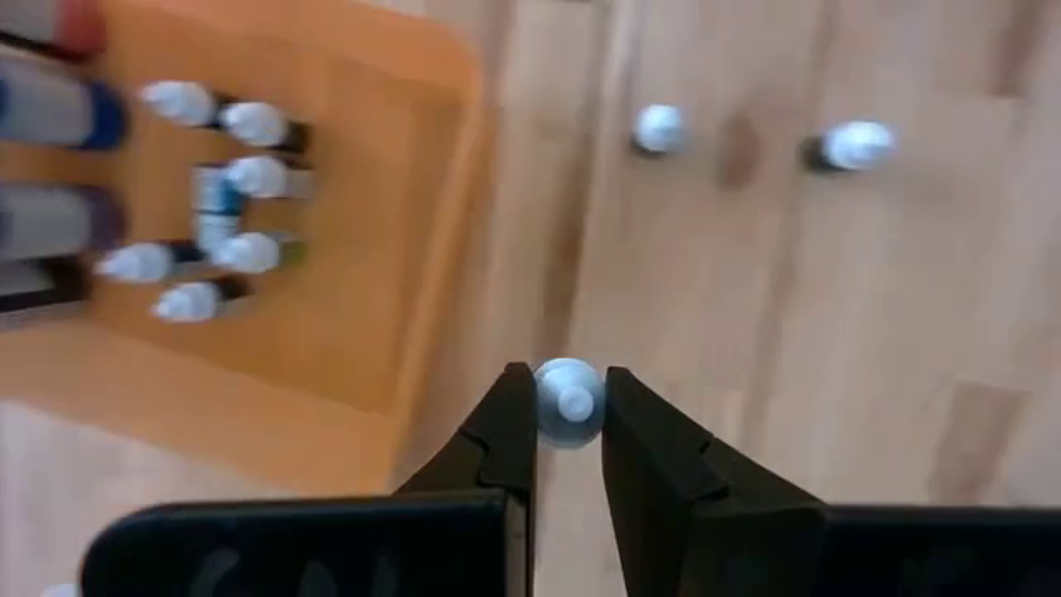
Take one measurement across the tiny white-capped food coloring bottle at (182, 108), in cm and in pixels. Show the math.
Actual span ≈ 1.9 cm
Opposite edges: (176, 123), (194, 82)
Span in the image = √((194 - 176)² + (123 - 82)²) = 45 px
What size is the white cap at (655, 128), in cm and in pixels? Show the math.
Actual span ≈ 1.9 cm
Opposite edges: (635, 128), (682, 128)
Span in the image = 682 - 635 = 47 px
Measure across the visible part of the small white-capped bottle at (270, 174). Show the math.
Actual span ≈ 1.7 cm
Opposite edges: (270, 156), (270, 198)
Span in the image = 198 - 156 = 42 px
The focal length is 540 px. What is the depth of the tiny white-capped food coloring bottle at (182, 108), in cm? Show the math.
Depth = focal length × actual span / span in the image = 540 × 1.9 / 45 = 22.8 cm
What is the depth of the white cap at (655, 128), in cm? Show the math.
Depth = focal length × actual span / span in the image = 540 × 1.9 / 47 = 21.8 cm
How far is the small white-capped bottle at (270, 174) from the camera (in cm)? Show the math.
Depth = focal length × actual span / span in the image = 540 × 1.7 / 42 = 21.9 cm
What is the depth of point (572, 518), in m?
0.279
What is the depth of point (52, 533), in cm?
30.5
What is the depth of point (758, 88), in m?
0.239
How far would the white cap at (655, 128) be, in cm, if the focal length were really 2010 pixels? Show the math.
Depth = focal length × actual span / span in the image = 2010 × 1.9 / 47 = 81.3 cm
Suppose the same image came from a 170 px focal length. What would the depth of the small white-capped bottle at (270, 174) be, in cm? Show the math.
Depth = focal length × actual span / span in the image = 170 × 1.7 / 42 = 6.9 cm
